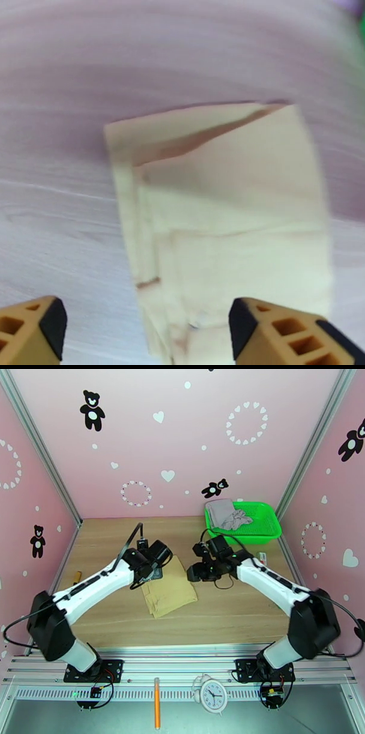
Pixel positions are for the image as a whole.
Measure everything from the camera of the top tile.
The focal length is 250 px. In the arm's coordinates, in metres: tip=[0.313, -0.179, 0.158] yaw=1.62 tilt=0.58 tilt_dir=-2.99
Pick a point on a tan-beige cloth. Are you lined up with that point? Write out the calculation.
Tan-beige cloth: pixel (225, 229)
Going straight down, the gripper lands at: (157, 252)
Error right in the image ~ 0.067 m
Error up in the image ~ 0.022 m
Image right, in the arm's axes = (cos(yaw), sin(yaw)) = (cos(1.62), sin(1.62)) = (-0.049, 0.999)
Image up, in the arm's axes = (-sin(yaw), cos(yaw)) = (-0.999, -0.049)
Move = error right * image right + error up * image up = 0.067 * (-0.049, 0.999) + 0.022 * (-0.999, -0.049) = (-0.025, 0.066) m
New position = tip + move = (0.313, -0.179) + (-0.025, 0.066) = (0.288, -0.113) m
Distance to move = sqrt((-0.025)**2 + 0.066**2) = 0.071 m
Lined up (within 0.02 m)? 0.071 >= 0.02, so no
